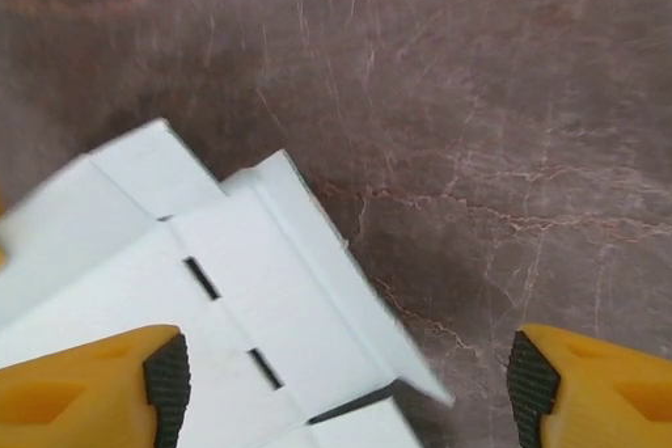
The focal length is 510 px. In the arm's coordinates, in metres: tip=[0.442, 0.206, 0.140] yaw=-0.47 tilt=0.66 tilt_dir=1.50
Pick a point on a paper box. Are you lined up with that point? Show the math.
Paper box: at (224, 292)
Where the gripper would land if lowered vertically: (432, 285)
Error right in the picture ~ -0.078 m
Error up in the picture ~ -0.003 m
Picture right, in the arm's axes = (cos(yaw), sin(yaw)) = (cos(-0.47), sin(-0.47)) = (0.892, -0.453)
Picture up, in the arm's axes = (-sin(yaw), cos(yaw)) = (0.453, 0.892)
Move = error right * picture right + error up * picture up = -0.078 * (0.892, -0.453) + (-0.003) * (0.453, 0.892) = (-0.071, 0.033) m
New position = tip + move = (0.442, 0.206) + (-0.071, 0.033) = (0.371, 0.239) m
Distance to move = sqrt((-0.071)**2 + 0.033**2) = 0.078 m
Lined up (within 0.02 m)? 0.078 >= 0.02, so no
